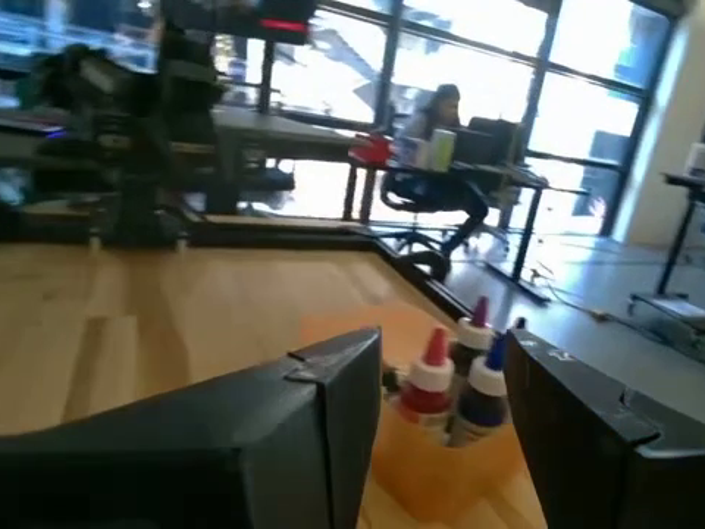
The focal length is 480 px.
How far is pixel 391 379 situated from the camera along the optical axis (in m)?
0.420

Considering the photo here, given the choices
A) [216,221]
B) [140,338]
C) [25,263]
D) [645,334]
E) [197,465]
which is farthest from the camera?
[645,334]

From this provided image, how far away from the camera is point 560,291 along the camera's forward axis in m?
3.232

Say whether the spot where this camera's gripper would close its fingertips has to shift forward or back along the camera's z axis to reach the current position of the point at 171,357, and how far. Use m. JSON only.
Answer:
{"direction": "forward", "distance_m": 0.332}

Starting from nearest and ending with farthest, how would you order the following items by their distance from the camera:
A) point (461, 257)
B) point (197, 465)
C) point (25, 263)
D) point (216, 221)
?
point (197, 465)
point (25, 263)
point (216, 221)
point (461, 257)

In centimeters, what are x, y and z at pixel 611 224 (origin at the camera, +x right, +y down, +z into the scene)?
(262.5, -41.1, 457.2)

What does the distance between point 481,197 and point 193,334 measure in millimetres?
2884

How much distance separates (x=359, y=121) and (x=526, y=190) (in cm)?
137.0

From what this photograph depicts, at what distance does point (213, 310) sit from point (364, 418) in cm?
47.5

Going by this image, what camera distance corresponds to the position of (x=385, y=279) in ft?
2.312

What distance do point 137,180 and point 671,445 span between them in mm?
707

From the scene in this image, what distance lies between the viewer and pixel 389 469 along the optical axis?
314mm

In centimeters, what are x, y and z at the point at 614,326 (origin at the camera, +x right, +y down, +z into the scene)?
(160.6, 38.3, 276.2)

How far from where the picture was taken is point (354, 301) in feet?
2.012

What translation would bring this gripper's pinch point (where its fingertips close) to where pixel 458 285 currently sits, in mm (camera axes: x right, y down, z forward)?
(680, 120, 2968)

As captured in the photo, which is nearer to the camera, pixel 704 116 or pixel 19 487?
pixel 19 487

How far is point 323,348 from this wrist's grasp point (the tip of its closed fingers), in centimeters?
3.1

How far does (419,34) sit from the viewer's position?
11.690ft

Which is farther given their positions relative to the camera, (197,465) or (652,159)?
(652,159)

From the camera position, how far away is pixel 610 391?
70 millimetres

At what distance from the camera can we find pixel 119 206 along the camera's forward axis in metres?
0.673

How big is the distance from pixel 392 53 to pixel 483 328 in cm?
359.6

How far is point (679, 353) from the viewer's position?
8.285 ft

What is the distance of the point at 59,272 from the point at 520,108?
4002 millimetres

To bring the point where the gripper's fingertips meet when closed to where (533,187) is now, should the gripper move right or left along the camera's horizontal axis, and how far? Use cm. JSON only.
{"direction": "right", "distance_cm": 108.7}

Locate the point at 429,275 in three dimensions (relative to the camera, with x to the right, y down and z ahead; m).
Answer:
(0.118, 0.017, 0.716)
